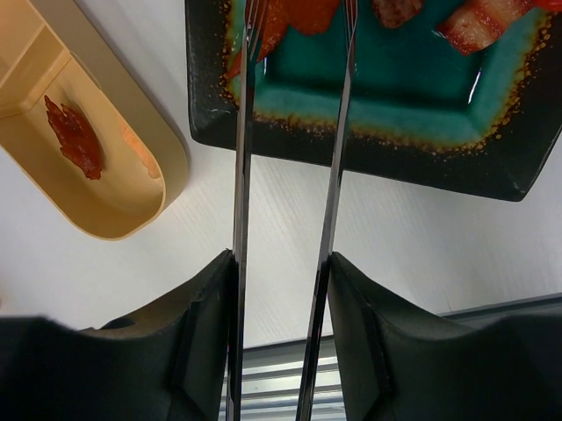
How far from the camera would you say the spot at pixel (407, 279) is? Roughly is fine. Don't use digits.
two hundred sixty-eight millimetres
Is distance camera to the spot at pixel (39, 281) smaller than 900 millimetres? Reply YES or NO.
YES
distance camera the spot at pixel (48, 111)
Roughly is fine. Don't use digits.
two hundred forty-one millimetres
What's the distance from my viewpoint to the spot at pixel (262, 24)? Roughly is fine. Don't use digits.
one hundred eighty-six millimetres
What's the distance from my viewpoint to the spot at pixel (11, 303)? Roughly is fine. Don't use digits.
four hundred five millimetres
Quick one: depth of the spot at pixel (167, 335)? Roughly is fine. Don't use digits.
sixty-four millimetres
